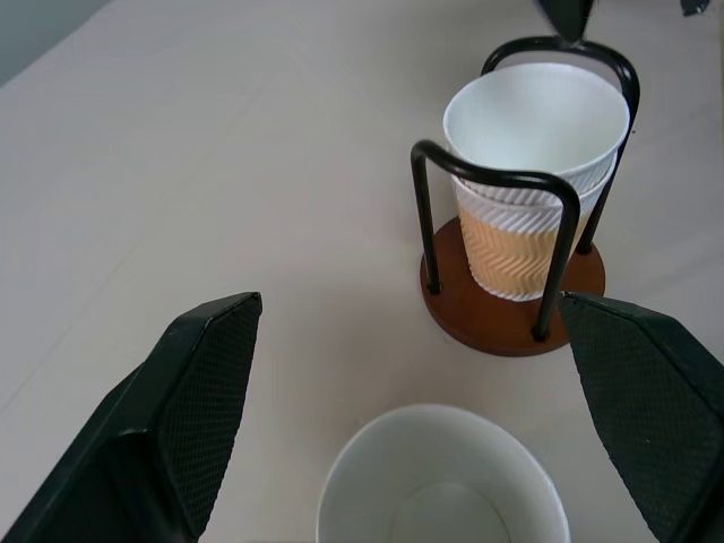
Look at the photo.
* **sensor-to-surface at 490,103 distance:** 20.8cm
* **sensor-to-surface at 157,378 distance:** 6.5cm
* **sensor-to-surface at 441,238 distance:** 28.4cm
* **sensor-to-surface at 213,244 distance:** 33.2cm
